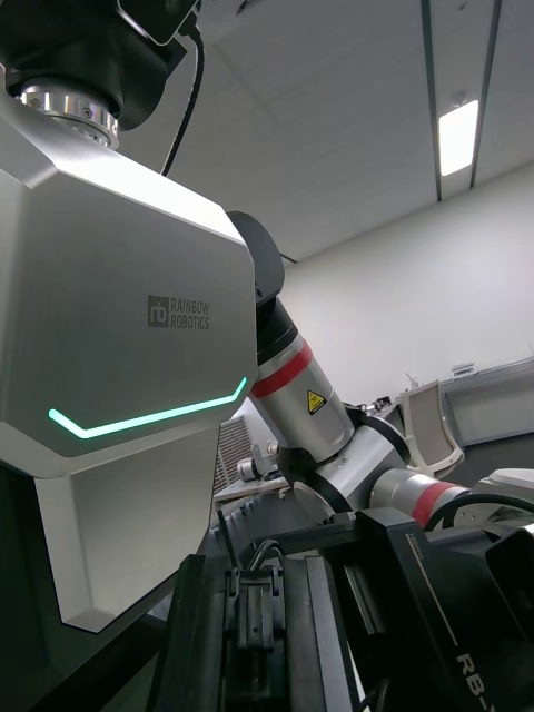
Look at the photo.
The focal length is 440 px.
camera range to the small black plug at pixel (256, 623): 0.3 ft
dist the small black plug at pixel (256, 623) to the surface at (511, 178): 18.7 ft
the surface at (334, 313) range from camera: 18.5 ft
true distance the surface at (437, 544) to the surface at (144, 545): 0.5 ft
